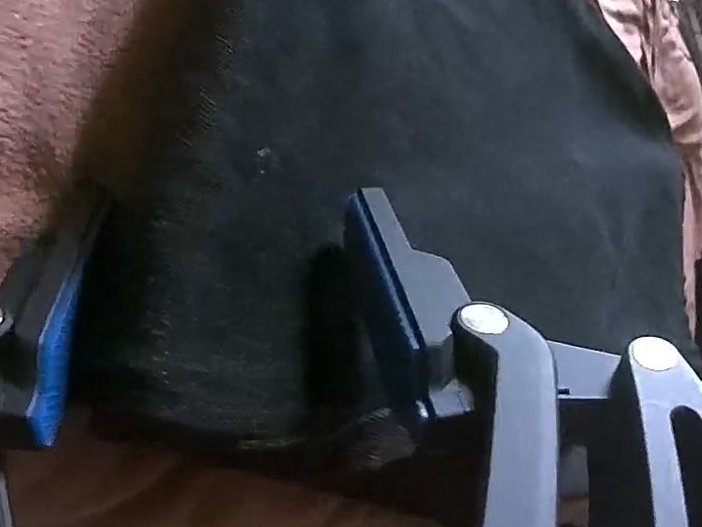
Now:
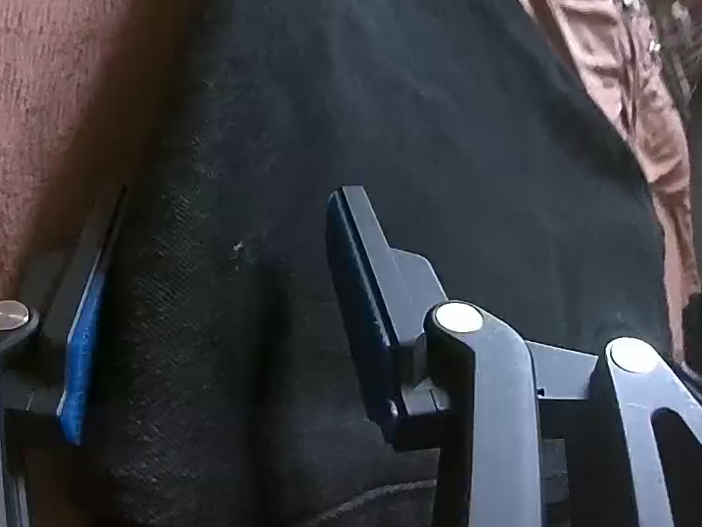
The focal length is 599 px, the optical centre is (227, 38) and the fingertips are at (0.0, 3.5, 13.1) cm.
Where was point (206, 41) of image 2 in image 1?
out of view
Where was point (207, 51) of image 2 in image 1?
out of view
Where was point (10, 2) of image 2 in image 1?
out of view
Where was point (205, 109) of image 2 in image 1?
[239, 20]
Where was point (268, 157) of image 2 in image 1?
[303, 73]
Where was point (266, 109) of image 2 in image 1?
[302, 26]
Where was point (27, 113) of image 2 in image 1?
[88, 23]
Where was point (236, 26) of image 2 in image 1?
out of view
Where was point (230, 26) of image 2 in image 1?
out of view
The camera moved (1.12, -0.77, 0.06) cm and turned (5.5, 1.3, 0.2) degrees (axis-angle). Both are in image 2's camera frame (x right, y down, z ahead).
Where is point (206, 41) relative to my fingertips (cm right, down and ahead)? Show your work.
Match in image 1: out of view, so can't triangulate
Depth ≈ 14.0 cm
Right of the camera = (x - centre x) · depth / focal length = (206 - 227) · 14.0 / 599 = -0.5 cm
Down from the camera = (y - centre y) · depth / focal length = (41 - 38) · 14.0 / 599 = 0.1 cm
From the fingertips = (right, down, depth) - fingertips = (-0.5, 0.1, 14.0) - (0.0, 3.5, 13.1) = (-0.5, -3.4, 0.9) cm
If I closed now, would that point be between the fingertips? no
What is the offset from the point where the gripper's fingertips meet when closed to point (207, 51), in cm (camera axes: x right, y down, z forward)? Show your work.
Match in image 1: out of view, so can't triangulate
Depth ≈ 13.8 cm
Right of the camera = (x - centre x) · depth / focal length = (207 - 227) · 13.8 / 599 = -0.5 cm
Down from the camera = (y - centre y) · depth / focal length = (51 - 38) · 13.8 / 599 = 0.3 cm
From the fingertips = (right, down, depth) - fingertips = (-0.5, 0.3, 13.8) - (0.0, 3.5, 13.1) = (-0.5, -3.2, 0.7) cm
If I closed now, would that point be between the fingertips? no
